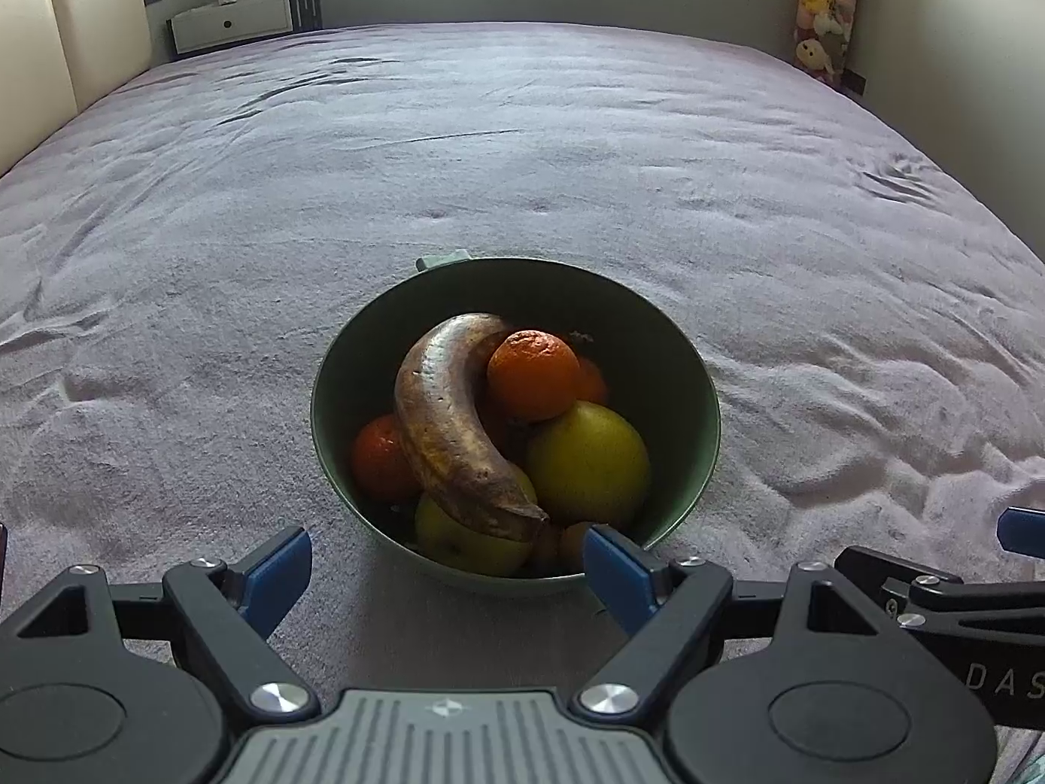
The brown overripe banana stays where it is. Does the green bowl at pixel (x=662, y=390) need to be moved left or right to reach it?
Answer:
left
With respect to the orange at pixel (x=533, y=372), what is the relative position of the green bowl at pixel (x=662, y=390) along the camera's left/right, up/down and forward/back axes? (in centimeters) Positive means left and down and forward.
Answer:
(-7.5, 0.7, 2.5)
Is the orange at pixel (x=533, y=372) narrower than a width of 9 centimeters?
Answer:
yes
